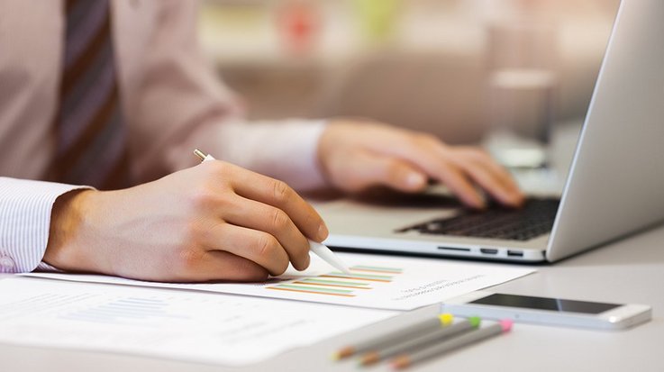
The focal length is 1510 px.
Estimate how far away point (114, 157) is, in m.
1.110
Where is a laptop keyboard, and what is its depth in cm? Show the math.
Pixel: (495, 222)
Edge pixels: (396, 231), (555, 215)
Span in pixels = √((555 − 396)² + (231 − 215)²) = 160 px
Actual span ≈ 9.9 cm
Depth = focal length × actual span ÷ span in pixels = 1510 × 9.9 ÷ 160 = 93.4 cm
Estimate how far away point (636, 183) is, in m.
0.887
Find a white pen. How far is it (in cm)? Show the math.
Pixel: (313, 244)
Edge pixels: (194, 150), (349, 273)
Span in pixels = √((349 − 194)² + (273 − 150)²) = 198 px
Actual span ≈ 10.2 cm
Depth = focal length × actual span ÷ span in pixels = 1510 × 10.2 ÷ 198 = 77.8 cm
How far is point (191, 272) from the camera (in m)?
0.750
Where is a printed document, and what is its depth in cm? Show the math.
Pixel: (355, 285)
Edge pixels: (31, 275), (532, 271)
Span in pixels = √((532 − 31)² + (275 − 271)²) = 501 px
Actual span ≈ 25.5 cm
Depth = focal length × actual span ÷ span in pixels = 1510 × 25.5 ÷ 501 = 76.9 cm
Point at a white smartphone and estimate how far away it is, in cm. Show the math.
Pixel: (547, 311)
Edge pixels: (442, 303), (650, 318)
Span in pixels = √((650 − 442)² + (318 − 303)²) = 209 px
Actual span ≈ 9.4 cm
Depth = focal length × actual span ÷ span in pixels = 1510 × 9.4 ÷ 209 = 67.9 cm
